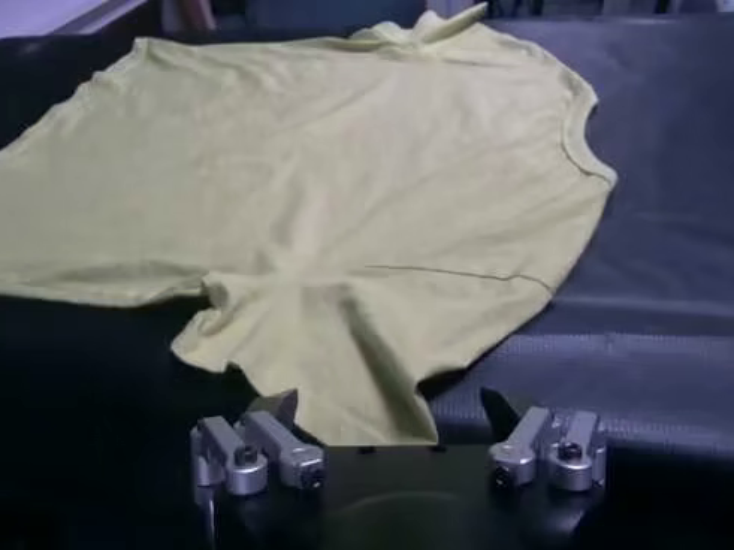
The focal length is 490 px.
From the lens, pixel (x=537, y=248) is about 0.32 m away.
Of the two, pixel (x=654, y=381) and pixel (x=355, y=272), the farther is pixel (x=355, y=272).
From the camera's viewpoint, the farther of pixel (x=579, y=126) and pixel (x=677, y=53) is pixel (x=677, y=53).
